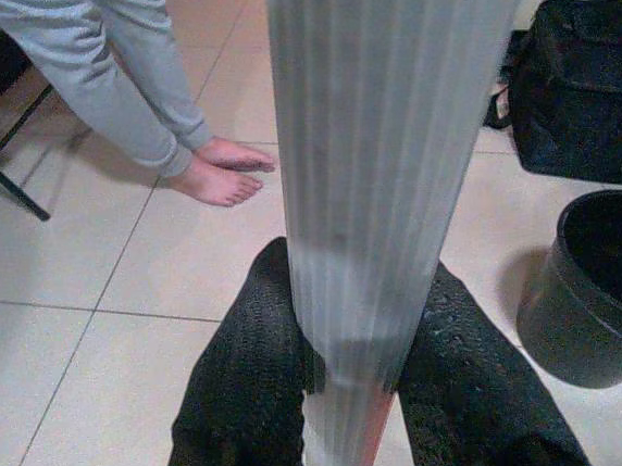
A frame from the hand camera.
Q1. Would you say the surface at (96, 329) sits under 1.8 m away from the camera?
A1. Yep.

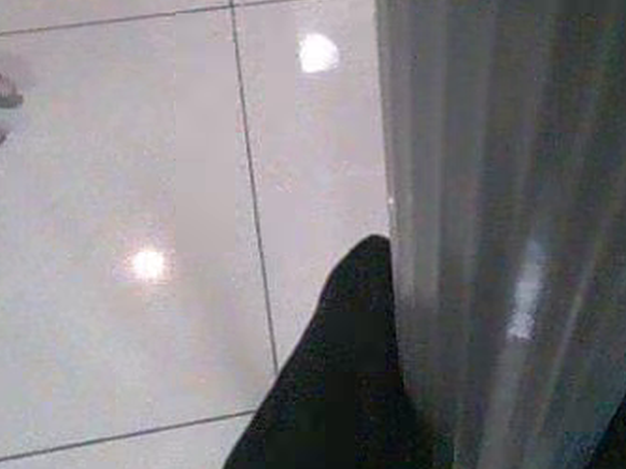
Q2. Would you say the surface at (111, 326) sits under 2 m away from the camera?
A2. Yep.

